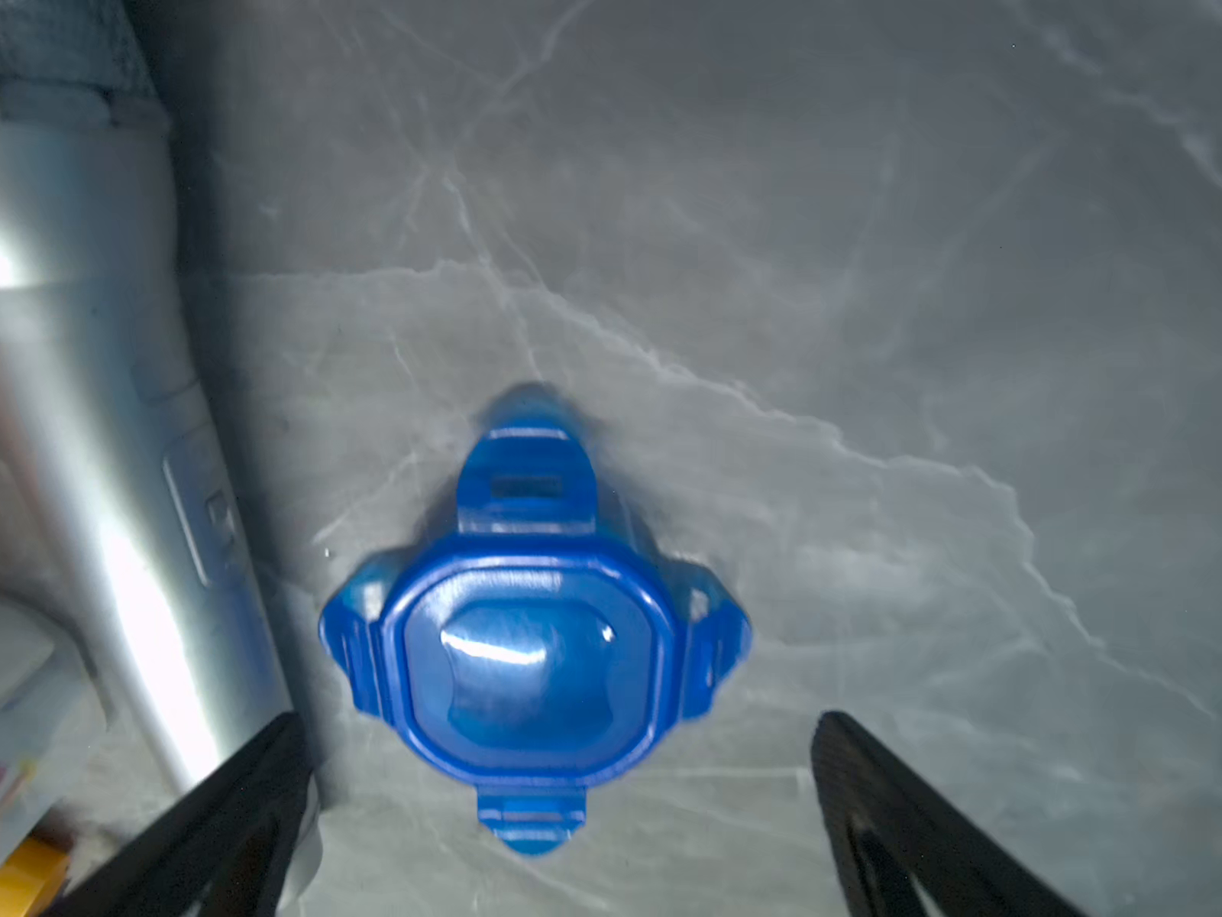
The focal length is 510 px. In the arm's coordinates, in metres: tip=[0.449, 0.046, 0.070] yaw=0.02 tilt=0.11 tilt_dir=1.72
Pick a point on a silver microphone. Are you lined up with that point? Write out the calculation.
Silver microphone: at (8, 183)
Going straight down, the gripper lands at: (565, 599)
Gap right in the picture ≈ -0.082 m
Gap up in the picture ≈ 0.088 m
Picture right, in the arm's axes = (cos(yaw), sin(yaw)) = (cos(0.02), sin(0.02)) = (1.000, 0.020)
Picture up, in the arm's axes = (-sin(yaw), cos(yaw)) = (-0.020, 1.000)
Move = gap right · picture right + gap up · picture up = -0.082 · (1.000, 0.020) + 0.088 · (-0.020, 1.000) = (-0.084, 0.086) m
New position = tip + move = (0.449, 0.046) + (-0.084, 0.086) = (0.365, 0.132) m
Distance to move = √((-0.084)² + 0.086²) = 0.120 m
Lined up (within 0.02 m)? 0.120 ≥ 0.02, so no
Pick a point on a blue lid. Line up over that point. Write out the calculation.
Blue lid: at (522, 647)
Going straight down, the gripper lands at: (565, 599)
Gap right in the picture ≈ -0.012 m
Gap up in the picture ≈ -0.017 m
Picture right, in the arm's axes = (cos(yaw), sin(yaw)) = (cos(0.02), sin(0.02)) = (1.000, 0.020)
Picture up, in the arm's axes = (-sin(yaw), cos(yaw)) = (-0.020, 1.000)
Move = gap right · picture right + gap up · picture up = -0.012 · (1.000, 0.020) + (-0.017) · (-0.020, 1.000) = (-0.012, -0.017) m
New position = tip + move = (0.449, 0.046) + (-0.012, -0.017) = (0.437, 0.029) m
Distance to move = √((-0.012)² + (-0.017)²) = 0.021 m
Lined up before moving (within 0.02 m)? 0.021 ≥ 0.02, so no
